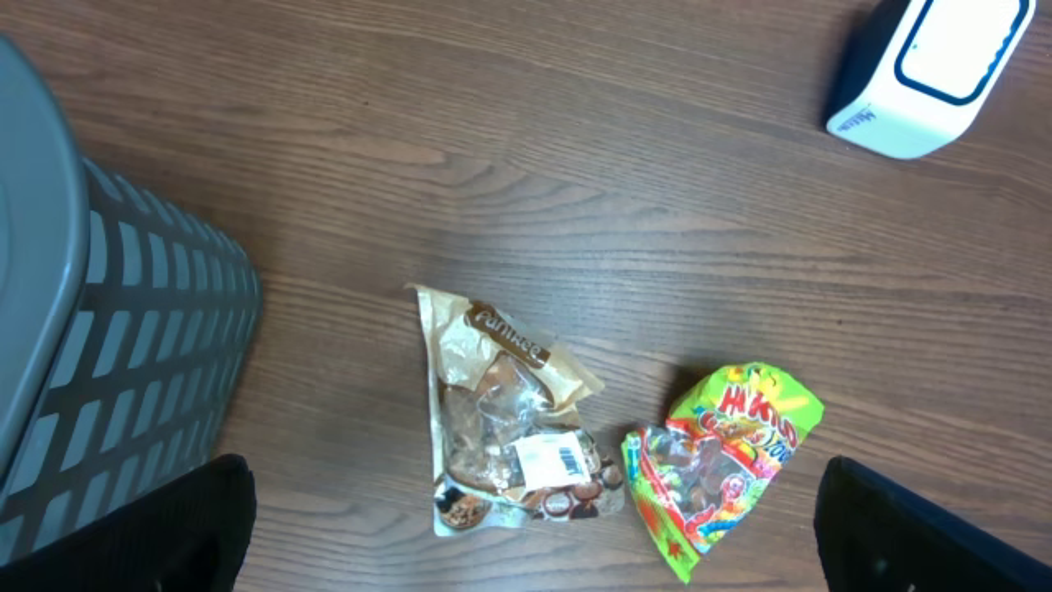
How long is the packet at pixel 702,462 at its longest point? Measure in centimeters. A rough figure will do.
16 cm
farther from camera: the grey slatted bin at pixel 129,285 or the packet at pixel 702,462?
the packet
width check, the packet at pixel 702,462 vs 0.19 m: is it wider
no
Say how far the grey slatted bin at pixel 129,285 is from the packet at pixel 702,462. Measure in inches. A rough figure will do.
15 in
